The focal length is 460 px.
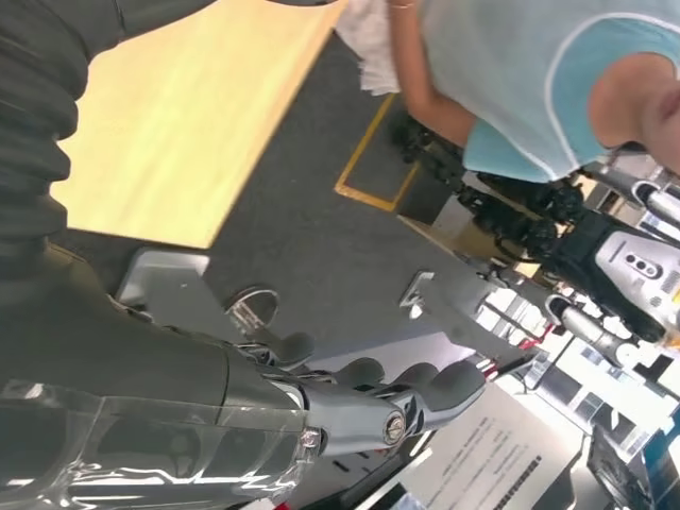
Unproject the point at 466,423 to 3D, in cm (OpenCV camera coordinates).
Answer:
(182.6, 241.8, 640.7)

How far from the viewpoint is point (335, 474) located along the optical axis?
1129mm

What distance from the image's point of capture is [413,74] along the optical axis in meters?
0.873

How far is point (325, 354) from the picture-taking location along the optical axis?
3144 millimetres

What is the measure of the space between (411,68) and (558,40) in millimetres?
269

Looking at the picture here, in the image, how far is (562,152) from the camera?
741 mm

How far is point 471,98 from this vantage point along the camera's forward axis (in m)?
0.811

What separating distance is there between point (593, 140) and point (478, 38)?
259 mm

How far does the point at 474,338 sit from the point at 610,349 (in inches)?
67.83

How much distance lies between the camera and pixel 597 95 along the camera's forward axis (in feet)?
2.278

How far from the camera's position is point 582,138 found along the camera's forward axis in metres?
0.728

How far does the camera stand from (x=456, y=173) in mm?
2115

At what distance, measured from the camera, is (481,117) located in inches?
31.77

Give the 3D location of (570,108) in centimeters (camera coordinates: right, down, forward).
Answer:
(37.3, -23.7, 71.6)

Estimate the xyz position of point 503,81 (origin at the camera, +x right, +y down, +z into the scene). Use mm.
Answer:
(277, -295, 758)
